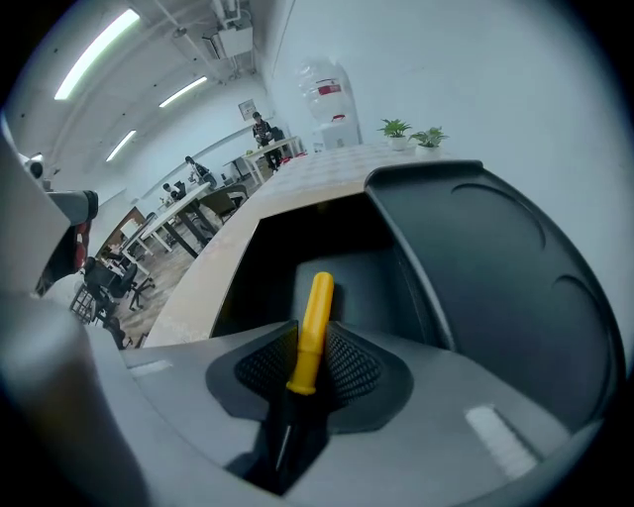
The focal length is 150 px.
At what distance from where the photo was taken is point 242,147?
3.589m

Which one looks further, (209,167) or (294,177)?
(209,167)

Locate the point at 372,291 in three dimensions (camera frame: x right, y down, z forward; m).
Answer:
(0.059, 0.043, 0.146)

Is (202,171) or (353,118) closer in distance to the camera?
(353,118)

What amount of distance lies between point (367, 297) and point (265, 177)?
395.2 cm

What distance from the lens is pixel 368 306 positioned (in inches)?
5.44

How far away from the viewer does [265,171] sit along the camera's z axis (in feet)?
12.366

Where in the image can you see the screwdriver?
(311,326)

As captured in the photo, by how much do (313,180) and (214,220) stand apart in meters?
2.601

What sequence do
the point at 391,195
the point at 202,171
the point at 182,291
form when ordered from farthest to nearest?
the point at 202,171 > the point at 182,291 > the point at 391,195

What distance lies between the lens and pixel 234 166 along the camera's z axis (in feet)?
12.664

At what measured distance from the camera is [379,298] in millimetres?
139

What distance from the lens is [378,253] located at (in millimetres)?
174

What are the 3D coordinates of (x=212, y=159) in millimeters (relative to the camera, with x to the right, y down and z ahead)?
(-3048, -2666, 3493)

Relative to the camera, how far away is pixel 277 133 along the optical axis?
3322 millimetres

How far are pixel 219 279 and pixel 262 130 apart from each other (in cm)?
374.6

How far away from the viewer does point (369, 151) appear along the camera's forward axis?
447 millimetres

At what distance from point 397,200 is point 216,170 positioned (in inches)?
209.27
